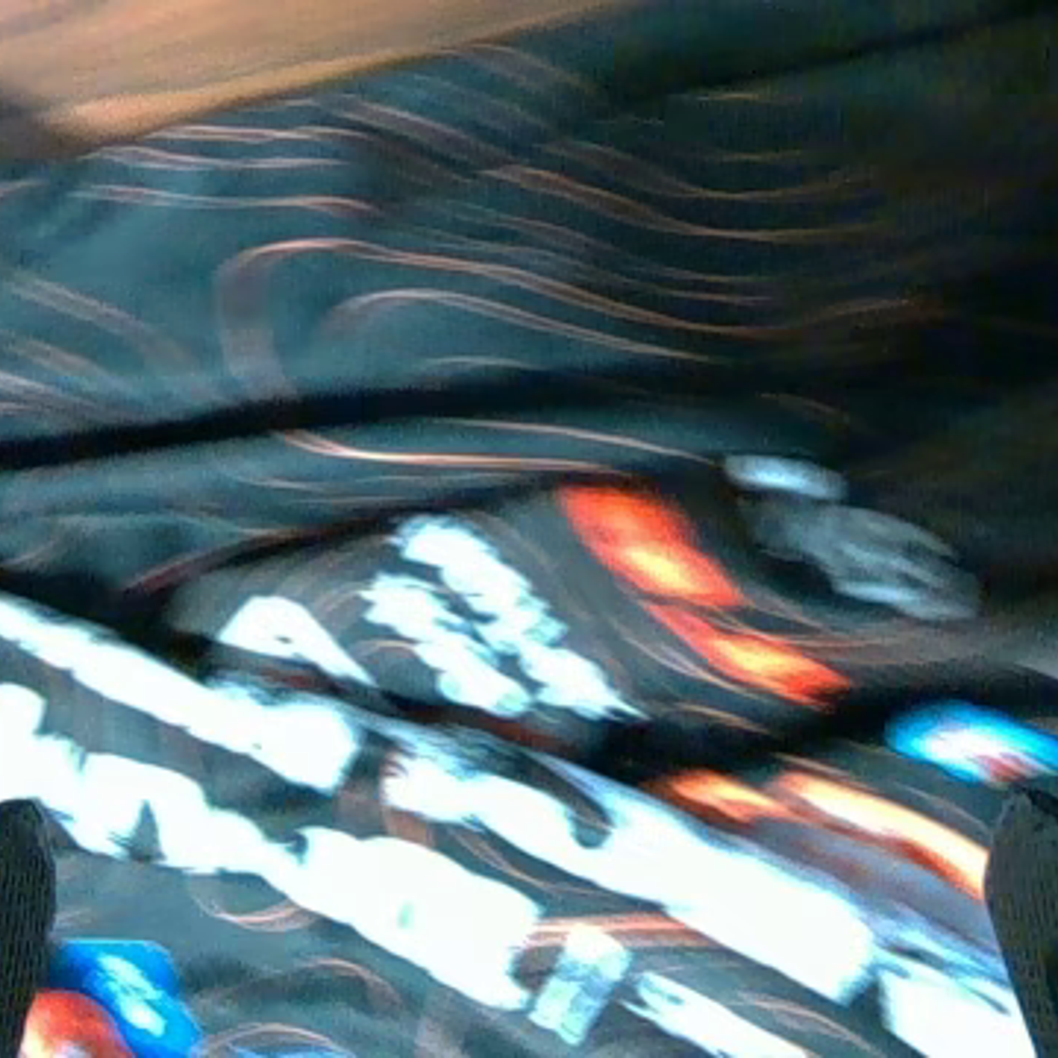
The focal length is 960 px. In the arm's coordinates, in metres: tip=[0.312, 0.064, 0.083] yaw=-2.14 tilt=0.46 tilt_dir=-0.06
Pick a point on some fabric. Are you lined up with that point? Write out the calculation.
Fabric: at (686, 430)
Going straight down, the gripper lands at: (627, 691)
Offset right in the picture ≈ 0.010 m
Offset up in the picture ≈ 0.051 m
Picture right, in the arm's axes = (cos(yaw), sin(yaw)) = (cos(-2.14), sin(-2.14)) = (-0.539, -0.842)
Picture up, in the arm's axes = (-sin(yaw), cos(yaw)) = (0.842, -0.539)
Move = offset right × picture right + offset up × picture up = 0.010 × (-0.539, -0.842) + 0.051 × (0.842, -0.539) = (0.038, -0.036) m
Goal = tip + move = (0.312, 0.064) + (0.038, -0.036) = (0.350, 0.028) m
Distance to move = √(0.038² + (-0.036)²) = 0.052 m
Lined up (within 0.02 m)? 0.052 ≥ 0.02, so no
